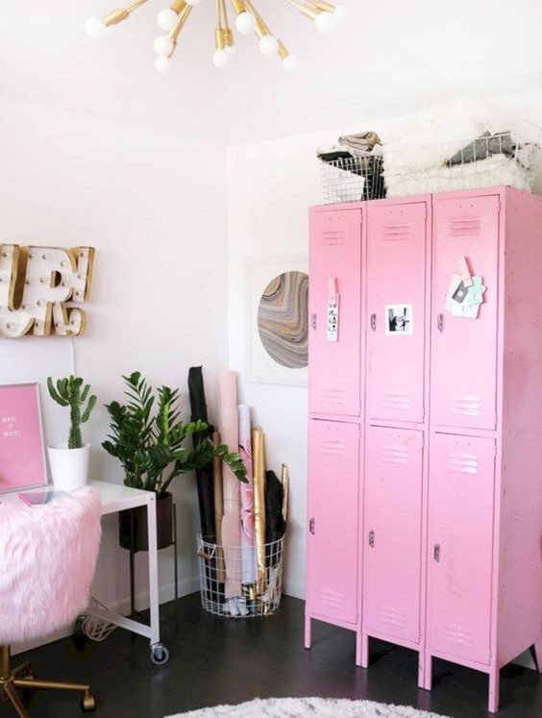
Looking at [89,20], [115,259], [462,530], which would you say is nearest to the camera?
[89,20]

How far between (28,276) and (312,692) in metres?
2.12

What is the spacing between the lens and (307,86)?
371cm

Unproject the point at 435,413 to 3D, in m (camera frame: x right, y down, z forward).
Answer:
(0.66, 0.22, 3.14)

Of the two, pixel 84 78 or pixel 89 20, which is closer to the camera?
pixel 89 20

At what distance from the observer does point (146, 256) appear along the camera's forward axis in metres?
4.05

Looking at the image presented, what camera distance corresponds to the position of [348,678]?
3279 mm

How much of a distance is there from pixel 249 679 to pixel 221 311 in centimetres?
203

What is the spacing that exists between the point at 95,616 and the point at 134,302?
1.54 metres

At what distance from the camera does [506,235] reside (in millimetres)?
2951

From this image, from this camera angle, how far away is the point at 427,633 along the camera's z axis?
10.4 ft

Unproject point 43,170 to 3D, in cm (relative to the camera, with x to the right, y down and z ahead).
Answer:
(-103, -86, 354)

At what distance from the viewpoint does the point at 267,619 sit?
394cm

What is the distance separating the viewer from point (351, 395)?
338 cm

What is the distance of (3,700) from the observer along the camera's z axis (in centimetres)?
309

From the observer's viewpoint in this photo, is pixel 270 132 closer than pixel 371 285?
No

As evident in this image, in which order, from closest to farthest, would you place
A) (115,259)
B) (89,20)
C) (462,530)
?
(89,20), (462,530), (115,259)

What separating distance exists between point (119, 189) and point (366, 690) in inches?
101

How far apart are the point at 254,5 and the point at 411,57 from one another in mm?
703

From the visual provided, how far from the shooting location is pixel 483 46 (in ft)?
10.3

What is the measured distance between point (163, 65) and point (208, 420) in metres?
2.30

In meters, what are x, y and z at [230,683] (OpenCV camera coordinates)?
(-0.17, 1.35, 3.23)
